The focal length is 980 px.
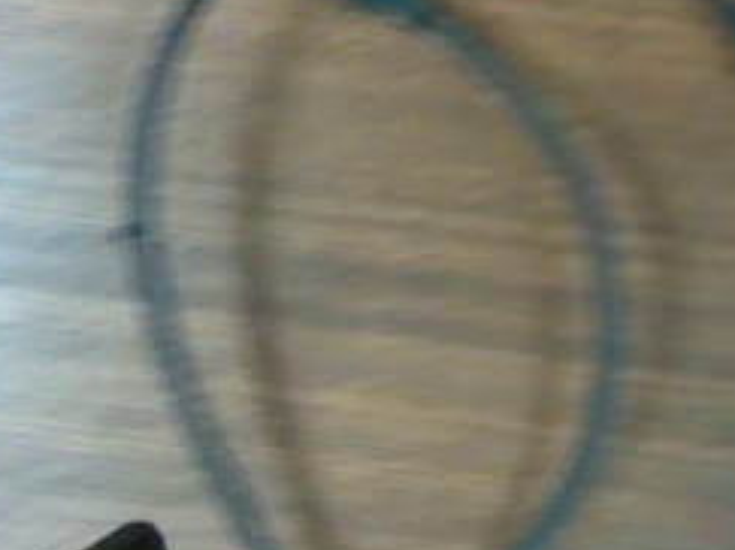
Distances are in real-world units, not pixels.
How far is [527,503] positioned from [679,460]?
0.032 m

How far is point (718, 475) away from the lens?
194mm

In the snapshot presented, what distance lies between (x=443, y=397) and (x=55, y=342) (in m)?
0.077

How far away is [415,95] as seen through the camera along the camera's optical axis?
0.198 meters

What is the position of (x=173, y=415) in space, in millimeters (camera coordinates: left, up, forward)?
(37, -28, 206)

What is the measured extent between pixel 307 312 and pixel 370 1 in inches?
2.51

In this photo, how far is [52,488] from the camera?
8.22 inches

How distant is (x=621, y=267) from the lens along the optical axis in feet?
0.638

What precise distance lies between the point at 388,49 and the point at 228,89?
33 mm

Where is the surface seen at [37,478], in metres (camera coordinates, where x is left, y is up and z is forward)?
(0.063, -0.040, 0.209)

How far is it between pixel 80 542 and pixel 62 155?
7.7 centimetres

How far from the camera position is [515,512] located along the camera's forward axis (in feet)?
0.653

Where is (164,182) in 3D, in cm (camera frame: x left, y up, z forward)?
(3.9, 1.9, 20.4)

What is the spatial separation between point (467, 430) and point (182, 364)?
58 mm

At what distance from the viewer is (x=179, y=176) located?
0.667 ft

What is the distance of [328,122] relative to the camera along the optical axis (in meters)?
0.200

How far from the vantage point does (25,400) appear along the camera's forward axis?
208mm

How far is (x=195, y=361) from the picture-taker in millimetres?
205
